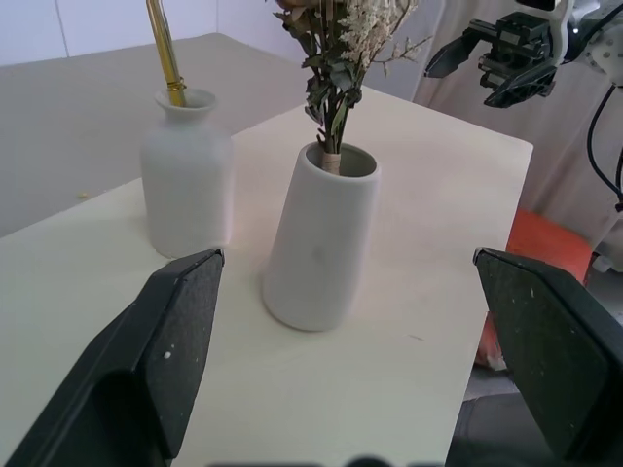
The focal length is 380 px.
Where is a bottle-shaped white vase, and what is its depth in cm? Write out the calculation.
Location: (185, 175)
Edges: (142, 176), (233, 170)
Apparent span = sqrt((233 - 142)^2 + (176 - 170)^2) = 91 px
True span ≈ 7.0 cm
Depth = focal length * true span / apparent span = 380 * 7.0 / 91 = 29.2 cm
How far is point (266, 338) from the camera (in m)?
0.288
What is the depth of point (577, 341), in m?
0.065
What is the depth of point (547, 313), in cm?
7.4
